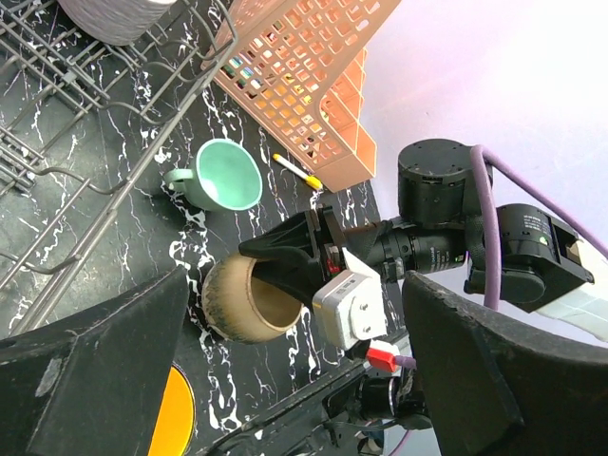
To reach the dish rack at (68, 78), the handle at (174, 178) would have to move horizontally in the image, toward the left.
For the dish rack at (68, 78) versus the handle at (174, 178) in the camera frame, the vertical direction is up.
